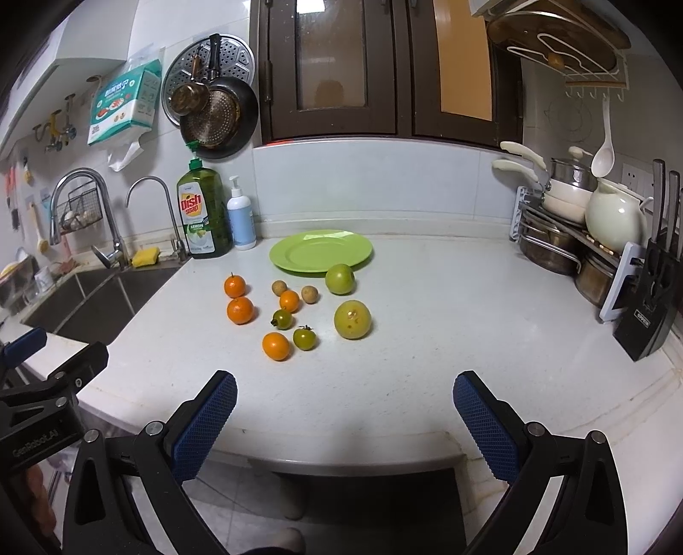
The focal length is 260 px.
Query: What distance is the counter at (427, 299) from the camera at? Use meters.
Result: 0.420 meters
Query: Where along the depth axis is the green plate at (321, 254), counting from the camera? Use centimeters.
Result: 56.5 centimeters
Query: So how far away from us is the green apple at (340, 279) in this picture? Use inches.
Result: 16.3 inches
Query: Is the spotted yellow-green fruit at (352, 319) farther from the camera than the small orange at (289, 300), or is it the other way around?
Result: The small orange
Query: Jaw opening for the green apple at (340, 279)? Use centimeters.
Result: 4.7 centimeters
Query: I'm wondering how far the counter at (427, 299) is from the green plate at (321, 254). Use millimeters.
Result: 254 millimeters
